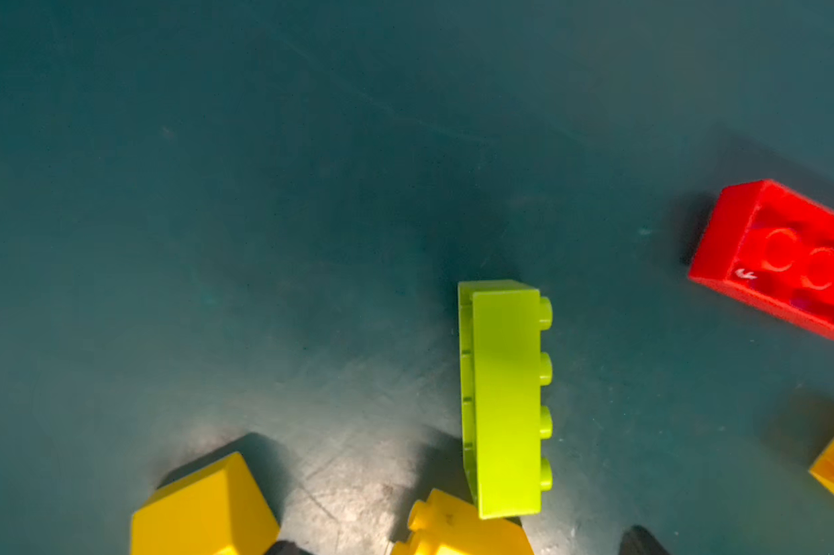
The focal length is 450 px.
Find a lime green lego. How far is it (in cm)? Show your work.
Pixel: (506, 313)
Opposite edges: (504, 280), (510, 516)
Size in the image = sqrt((510 - 504)^2 + (516 - 280)^2) = 236 px
Real size ≈ 6.7 cm
Depth = focal length * real size / size in the image = 450 * 6.7 / 236 = 12.8 cm
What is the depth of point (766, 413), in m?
0.176
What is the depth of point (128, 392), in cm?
14.8
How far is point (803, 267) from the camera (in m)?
0.148
